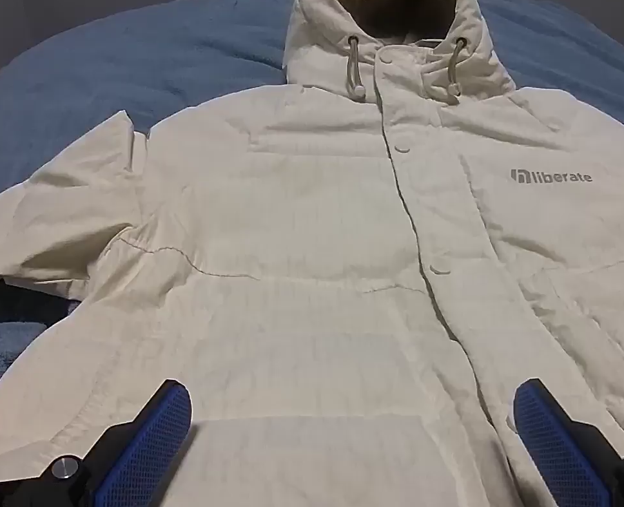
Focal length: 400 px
Does the spot at 184,239 appear closer to the camera than the spot at 537,33 in this picture? Reply YES or NO.
Answer: YES
Measure how far the spot at 124,158 and the spot at 537,33 are from each other. (Unit: millimetres)
Answer: 704
Which object has the greater depth, the spot at 88,248 or the spot at 49,62?
Answer: spot at 49,62
